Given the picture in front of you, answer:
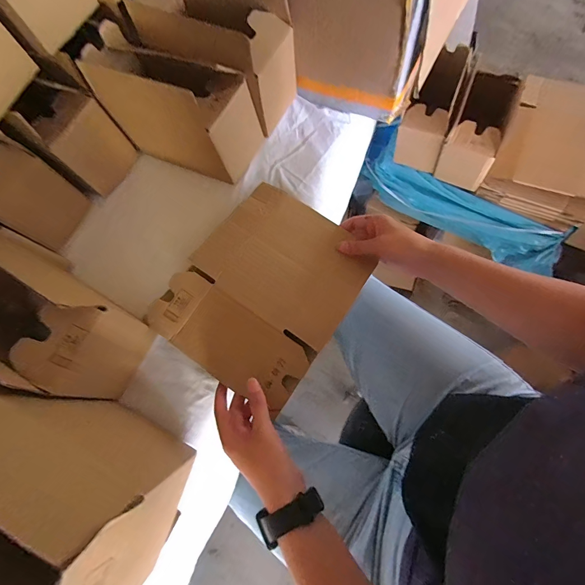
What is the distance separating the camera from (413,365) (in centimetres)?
50.9

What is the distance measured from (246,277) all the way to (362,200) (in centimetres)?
82.6

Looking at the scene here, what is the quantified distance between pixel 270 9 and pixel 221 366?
0.452 meters

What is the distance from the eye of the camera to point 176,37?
40.5 cm

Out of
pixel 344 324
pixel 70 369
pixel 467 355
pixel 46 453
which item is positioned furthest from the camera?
pixel 344 324

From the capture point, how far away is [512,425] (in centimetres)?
27.7

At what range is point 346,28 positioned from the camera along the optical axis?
0.413 metres

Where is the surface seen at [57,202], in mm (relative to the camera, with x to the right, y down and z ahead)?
(-339, -130, 485)

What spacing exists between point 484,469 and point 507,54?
5.721ft

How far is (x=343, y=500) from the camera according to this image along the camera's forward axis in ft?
1.541

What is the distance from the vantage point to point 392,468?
0.452m

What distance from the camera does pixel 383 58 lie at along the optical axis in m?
0.428

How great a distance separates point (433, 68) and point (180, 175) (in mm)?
551

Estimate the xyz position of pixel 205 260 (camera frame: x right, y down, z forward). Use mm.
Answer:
(-113, -42, 439)

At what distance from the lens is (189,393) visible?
43.7 centimetres

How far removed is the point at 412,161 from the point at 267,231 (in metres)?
0.463

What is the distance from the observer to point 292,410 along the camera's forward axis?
39.40 inches

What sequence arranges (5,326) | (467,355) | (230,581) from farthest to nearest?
(230,581) → (467,355) → (5,326)

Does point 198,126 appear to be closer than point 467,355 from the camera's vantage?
Yes

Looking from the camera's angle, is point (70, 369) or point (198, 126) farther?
point (198, 126)

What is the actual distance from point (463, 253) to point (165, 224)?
449 mm

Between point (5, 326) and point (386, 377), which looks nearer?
point (5, 326)

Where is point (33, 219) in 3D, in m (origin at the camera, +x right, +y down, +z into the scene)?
(-0.357, -0.101, 0.464)
